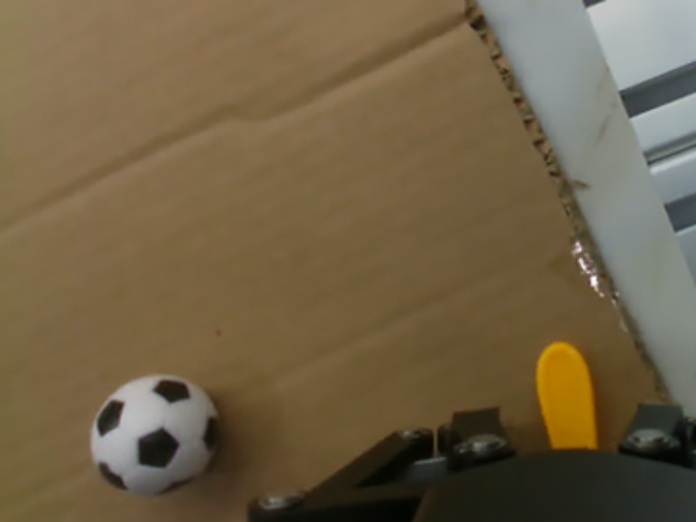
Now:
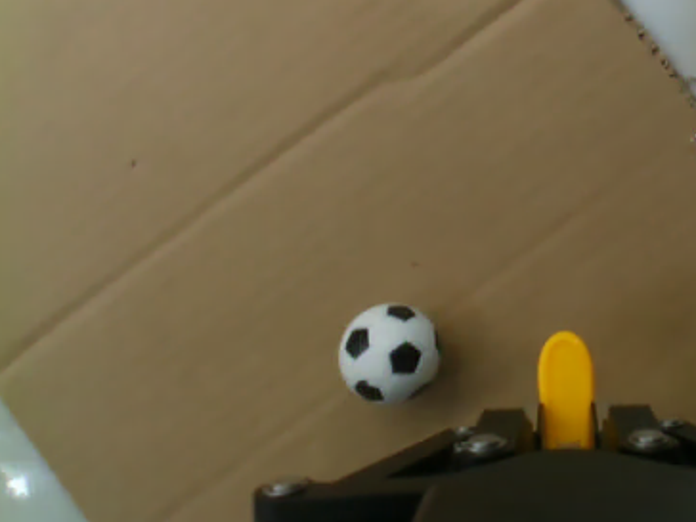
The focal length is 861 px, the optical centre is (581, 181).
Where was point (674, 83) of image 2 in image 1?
[553, 183]
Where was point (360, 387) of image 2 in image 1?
[103, 470]
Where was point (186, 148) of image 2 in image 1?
[7, 151]
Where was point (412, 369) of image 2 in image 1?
[163, 463]
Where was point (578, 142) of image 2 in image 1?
[431, 230]
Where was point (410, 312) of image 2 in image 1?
[184, 392]
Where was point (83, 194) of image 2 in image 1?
out of view
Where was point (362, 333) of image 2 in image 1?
[118, 407]
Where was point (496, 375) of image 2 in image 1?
[283, 482]
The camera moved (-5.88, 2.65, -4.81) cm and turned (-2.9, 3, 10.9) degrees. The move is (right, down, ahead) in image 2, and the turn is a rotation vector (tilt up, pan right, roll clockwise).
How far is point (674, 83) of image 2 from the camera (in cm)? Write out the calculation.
In image 1: (553, 183)
Lens distortion: small
Without the rotation = (553, 183) rotated by (2.9, -3, -10.9) degrees = (505, 149)
Shift in x = 505 - 674 = -169 px
Pixels from centre = 505 - 581 = -76 px
Depth = (focal length * move right - pixels from centre * move ahead) / shift = (861 * (-5.88) - (-76) * (-4.81)) / (-169) = (-5062.68 - 365.56) / (-169) = -5428.24 / (-169) = 32.1 cm
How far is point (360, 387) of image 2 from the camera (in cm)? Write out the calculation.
In image 1: (103, 470)
Lens distortion: small
Without the rotation = (103, 470) rotated by (2.9, -3, -10.9) degrees = (113, 520)
Shift in x = 113 - 360 = -247 px
Pixels from centre = 113 - 581 = -468 px
Depth = (focal length * move right - pixels from centre * move ahead) / shift = (861 * (-5.88) - (-468) * (-4.81)) / (-247) = (-5062.68 - 2251.08) / (-247) = -7313.76 / (-247) = 29.6 cm
